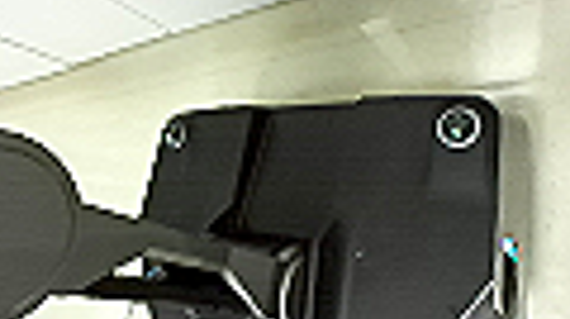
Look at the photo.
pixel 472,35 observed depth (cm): 81.3
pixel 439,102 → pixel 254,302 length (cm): 35.8
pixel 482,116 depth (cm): 54.2
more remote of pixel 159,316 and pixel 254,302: pixel 159,316
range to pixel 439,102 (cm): 57.8
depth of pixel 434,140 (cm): 56.7
